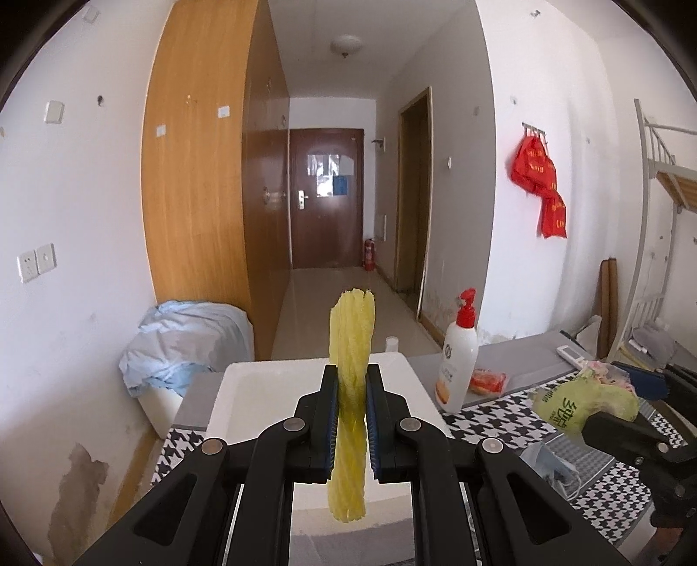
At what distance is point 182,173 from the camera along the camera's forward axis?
40.10 inches

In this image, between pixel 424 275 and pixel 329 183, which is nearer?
pixel 424 275

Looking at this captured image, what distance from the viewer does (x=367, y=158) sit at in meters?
3.379

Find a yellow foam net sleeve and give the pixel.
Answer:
(351, 409)

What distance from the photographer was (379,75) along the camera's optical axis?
7.406ft

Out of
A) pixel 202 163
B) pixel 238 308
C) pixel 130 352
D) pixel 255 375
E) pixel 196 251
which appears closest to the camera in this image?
pixel 255 375

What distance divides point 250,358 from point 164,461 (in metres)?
1.053

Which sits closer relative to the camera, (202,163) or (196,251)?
(202,163)

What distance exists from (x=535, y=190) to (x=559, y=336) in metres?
0.992

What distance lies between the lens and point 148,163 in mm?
947

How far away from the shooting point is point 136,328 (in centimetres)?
101.9

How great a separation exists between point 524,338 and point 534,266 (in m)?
1.089

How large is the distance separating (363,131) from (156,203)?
3112mm

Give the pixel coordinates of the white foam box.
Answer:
(314, 383)

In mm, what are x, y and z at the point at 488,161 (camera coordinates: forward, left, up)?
(1171, -748, 768)

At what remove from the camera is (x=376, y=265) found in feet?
12.349

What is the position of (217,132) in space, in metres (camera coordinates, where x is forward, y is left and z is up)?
(0.974, 0.638, 0.815)

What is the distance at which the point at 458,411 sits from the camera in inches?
15.11

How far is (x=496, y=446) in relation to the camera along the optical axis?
63 mm

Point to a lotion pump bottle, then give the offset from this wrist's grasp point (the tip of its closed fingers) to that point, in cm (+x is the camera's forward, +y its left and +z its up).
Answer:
(458, 362), offset (22.2, -15.2, -4.9)
